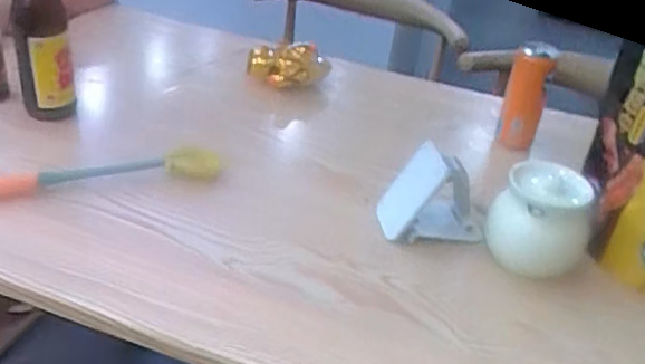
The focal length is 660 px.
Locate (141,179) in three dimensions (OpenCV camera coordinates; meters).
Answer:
(-0.218, -0.003, 0.789)

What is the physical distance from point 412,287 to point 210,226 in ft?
0.76

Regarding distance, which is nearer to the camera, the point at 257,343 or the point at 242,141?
the point at 257,343

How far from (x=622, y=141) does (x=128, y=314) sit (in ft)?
1.75

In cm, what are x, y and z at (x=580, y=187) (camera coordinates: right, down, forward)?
(26.5, 0.5, 67.2)

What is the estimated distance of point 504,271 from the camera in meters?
0.72

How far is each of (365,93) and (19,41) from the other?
1.617 feet

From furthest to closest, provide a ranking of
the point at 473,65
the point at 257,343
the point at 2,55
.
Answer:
the point at 473,65 → the point at 2,55 → the point at 257,343

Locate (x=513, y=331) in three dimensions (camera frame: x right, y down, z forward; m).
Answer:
(0.189, 0.147, 0.647)

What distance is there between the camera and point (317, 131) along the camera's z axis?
980mm

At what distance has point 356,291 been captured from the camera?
662 mm

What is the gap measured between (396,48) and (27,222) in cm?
159.7

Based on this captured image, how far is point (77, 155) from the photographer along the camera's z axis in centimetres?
90.2

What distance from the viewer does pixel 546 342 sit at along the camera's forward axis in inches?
25.14

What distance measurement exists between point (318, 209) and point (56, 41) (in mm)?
369

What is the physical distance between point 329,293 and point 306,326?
5.0 cm

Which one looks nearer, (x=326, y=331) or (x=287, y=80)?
(x=326, y=331)

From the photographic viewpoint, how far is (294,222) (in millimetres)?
744

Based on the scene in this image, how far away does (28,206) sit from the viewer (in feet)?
2.39

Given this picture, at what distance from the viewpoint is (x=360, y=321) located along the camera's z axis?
2.060 feet

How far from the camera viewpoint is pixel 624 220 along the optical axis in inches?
27.50

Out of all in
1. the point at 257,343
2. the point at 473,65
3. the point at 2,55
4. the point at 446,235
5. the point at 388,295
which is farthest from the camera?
the point at 473,65

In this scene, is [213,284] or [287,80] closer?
[213,284]
